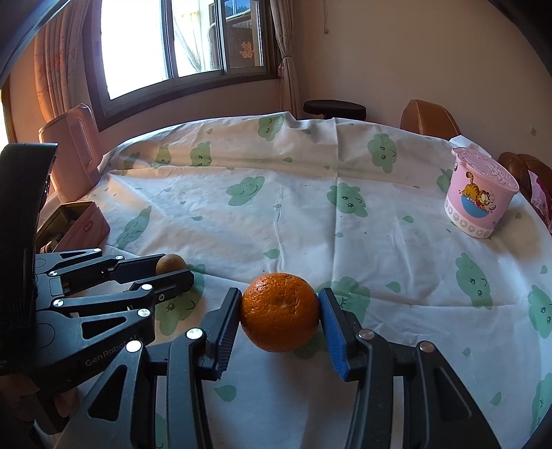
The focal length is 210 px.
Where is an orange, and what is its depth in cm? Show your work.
Position in the image: (280, 307)
Endpoints: (240, 312), (319, 312)
Apparent size = 319 − 240 = 79 px
True size ≈ 4.1 cm
Distance from the camera = focal length × true size ÷ apparent size = 210 × 4.1 ÷ 79 = 10.9 cm
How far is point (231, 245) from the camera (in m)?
0.189
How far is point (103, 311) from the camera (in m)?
0.080
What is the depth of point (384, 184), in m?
0.249
